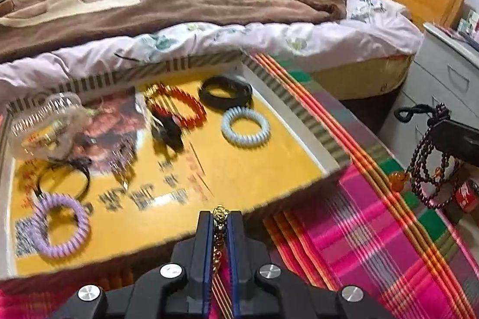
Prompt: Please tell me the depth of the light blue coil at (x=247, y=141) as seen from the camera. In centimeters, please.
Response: about 26.8 centimeters

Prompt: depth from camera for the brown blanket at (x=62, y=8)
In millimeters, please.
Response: about 695 millimeters

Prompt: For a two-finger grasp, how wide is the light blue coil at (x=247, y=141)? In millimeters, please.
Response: about 53 millimeters

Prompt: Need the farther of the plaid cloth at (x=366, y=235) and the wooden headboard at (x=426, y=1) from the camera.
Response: the wooden headboard

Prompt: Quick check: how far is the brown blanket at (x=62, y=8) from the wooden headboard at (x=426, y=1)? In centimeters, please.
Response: about 159.5 centimeters

